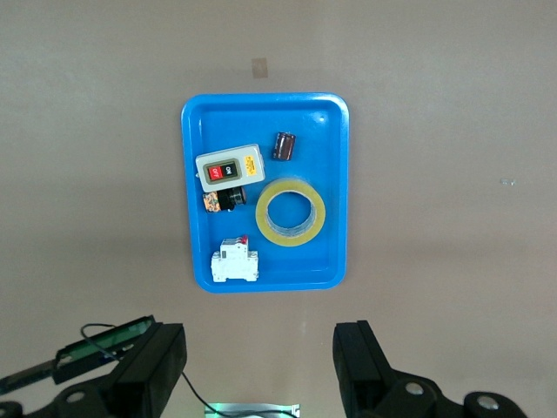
Does the tape @ (297, 235) stretch wider than 8 centimeters?
Answer: Yes.
Can I get the width of the blue tray? Tell me briefly.
Answer: Just about 26.3 centimeters.
